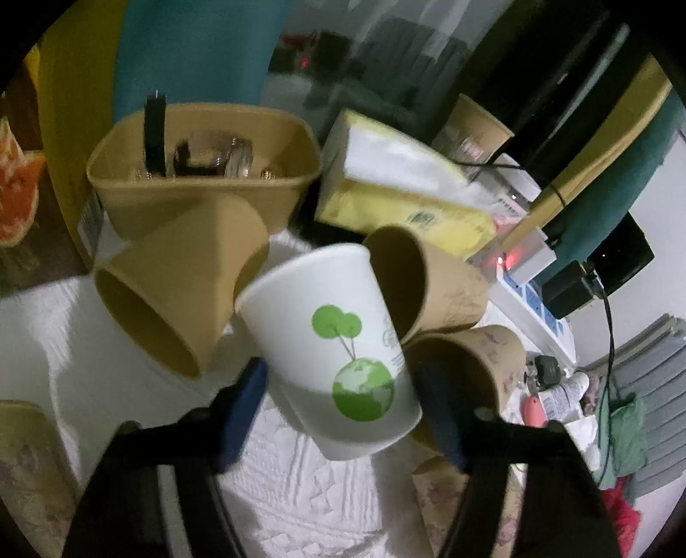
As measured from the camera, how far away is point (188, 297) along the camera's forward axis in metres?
0.09

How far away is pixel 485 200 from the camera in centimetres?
17.4

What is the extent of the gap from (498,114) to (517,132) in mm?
85

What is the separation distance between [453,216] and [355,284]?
0.10 m

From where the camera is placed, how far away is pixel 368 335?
10.3 centimetres

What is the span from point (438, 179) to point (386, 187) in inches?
1.78

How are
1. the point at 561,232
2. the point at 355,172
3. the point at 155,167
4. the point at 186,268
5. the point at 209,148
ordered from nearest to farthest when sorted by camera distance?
the point at 186,268, the point at 355,172, the point at 155,167, the point at 209,148, the point at 561,232

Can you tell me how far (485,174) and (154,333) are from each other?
0.34 m

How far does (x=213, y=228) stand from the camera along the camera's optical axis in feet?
0.36

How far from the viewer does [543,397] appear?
0.668 ft

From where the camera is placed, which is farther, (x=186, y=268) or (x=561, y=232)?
(x=561, y=232)

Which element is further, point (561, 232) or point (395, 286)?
point (561, 232)

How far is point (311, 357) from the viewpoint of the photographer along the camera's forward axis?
0.10 metres

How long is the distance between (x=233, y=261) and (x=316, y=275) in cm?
4.5

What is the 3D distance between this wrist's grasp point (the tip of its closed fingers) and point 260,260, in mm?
71

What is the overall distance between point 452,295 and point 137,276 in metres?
0.15

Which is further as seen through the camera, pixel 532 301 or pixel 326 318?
pixel 532 301

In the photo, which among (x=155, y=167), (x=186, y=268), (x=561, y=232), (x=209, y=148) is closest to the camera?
(x=186, y=268)

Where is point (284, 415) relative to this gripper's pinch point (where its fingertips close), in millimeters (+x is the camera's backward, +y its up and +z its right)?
(-1, -32, -30)

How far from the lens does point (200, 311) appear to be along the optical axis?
9.2cm

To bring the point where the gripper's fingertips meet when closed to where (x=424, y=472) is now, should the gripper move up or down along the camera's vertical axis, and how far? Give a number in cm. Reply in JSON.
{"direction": "down", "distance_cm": 6.1}

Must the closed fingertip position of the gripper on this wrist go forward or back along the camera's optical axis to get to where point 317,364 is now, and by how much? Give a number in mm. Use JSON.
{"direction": "back", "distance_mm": 33}

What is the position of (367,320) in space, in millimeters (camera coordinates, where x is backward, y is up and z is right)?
(-104, -11, 11)

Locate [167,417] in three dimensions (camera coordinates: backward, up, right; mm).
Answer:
(-104, -65, -89)

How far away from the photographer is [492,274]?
0.25 meters

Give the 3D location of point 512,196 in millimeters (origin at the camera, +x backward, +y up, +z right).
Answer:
(-235, 107, 193)
